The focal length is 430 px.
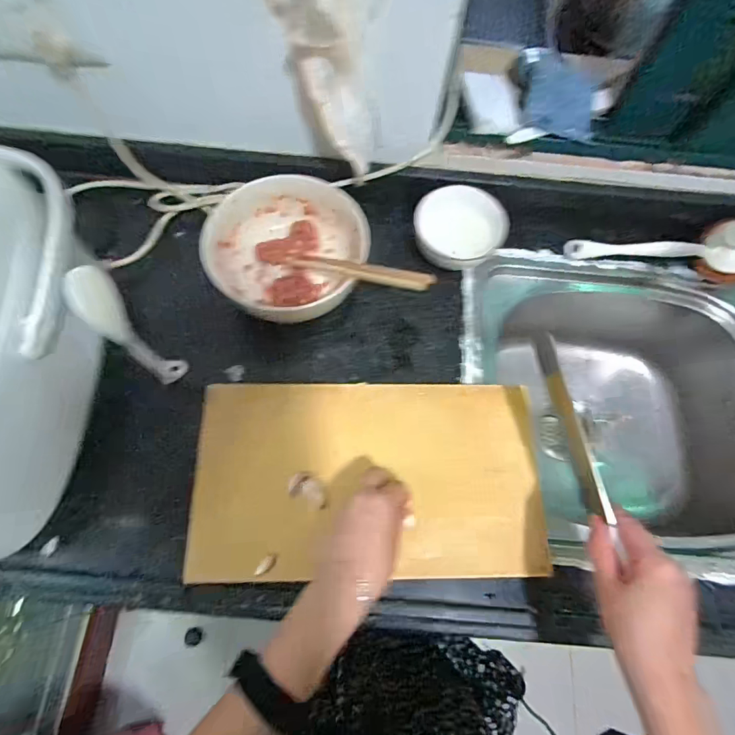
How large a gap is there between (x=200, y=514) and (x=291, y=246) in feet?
1.110

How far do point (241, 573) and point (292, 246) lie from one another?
0.387m

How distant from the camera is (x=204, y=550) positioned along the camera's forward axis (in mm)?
434

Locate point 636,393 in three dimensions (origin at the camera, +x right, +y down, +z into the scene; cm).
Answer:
(42.8, 4.2, 68.3)

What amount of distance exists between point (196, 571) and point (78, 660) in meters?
0.871

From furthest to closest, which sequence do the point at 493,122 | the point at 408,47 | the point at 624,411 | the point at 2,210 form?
the point at 624,411, the point at 493,122, the point at 408,47, the point at 2,210

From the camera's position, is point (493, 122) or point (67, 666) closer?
point (493, 122)

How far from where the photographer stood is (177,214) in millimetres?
579

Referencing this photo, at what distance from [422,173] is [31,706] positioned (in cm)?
124.6

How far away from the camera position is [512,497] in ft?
1.575

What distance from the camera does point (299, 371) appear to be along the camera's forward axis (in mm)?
525

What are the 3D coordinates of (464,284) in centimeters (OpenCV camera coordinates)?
(12.8, -11.0, 56.7)

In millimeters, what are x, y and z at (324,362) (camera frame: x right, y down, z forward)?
(-52, -6, 529)

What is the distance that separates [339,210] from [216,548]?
0.410 meters

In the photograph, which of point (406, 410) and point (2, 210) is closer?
point (2, 210)

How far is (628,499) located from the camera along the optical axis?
2.151ft

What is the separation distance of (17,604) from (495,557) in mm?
876

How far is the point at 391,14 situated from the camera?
0.399 meters

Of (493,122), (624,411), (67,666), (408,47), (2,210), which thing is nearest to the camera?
(2,210)

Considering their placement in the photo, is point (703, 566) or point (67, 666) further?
point (67, 666)

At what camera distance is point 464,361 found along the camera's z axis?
538 mm

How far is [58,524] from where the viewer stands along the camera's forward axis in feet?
1.454

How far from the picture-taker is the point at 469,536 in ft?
1.553
